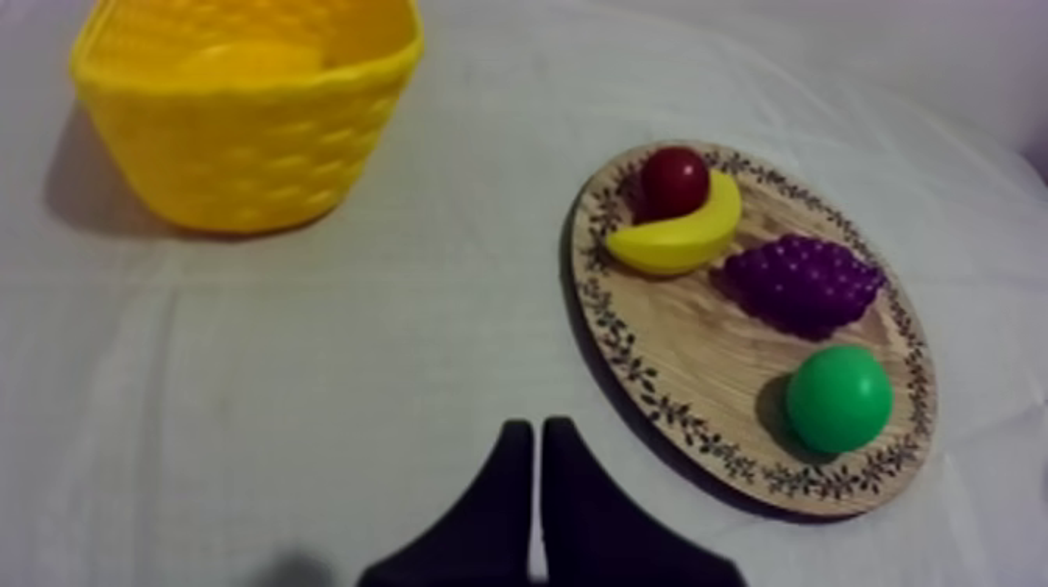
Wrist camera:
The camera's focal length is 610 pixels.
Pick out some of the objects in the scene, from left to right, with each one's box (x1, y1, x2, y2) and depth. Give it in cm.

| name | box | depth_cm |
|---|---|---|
| yellow basket | [72, 0, 423, 233] | 24.0 |
| wooden oval plate | [571, 142, 936, 517] | 36.0 |
| yellow banana | [605, 170, 742, 276] | 37.3 |
| red ball | [638, 147, 710, 222] | 39.6 |
| purple grape bunch | [724, 234, 886, 339] | 37.6 |
| green ball | [786, 345, 894, 453] | 30.9 |

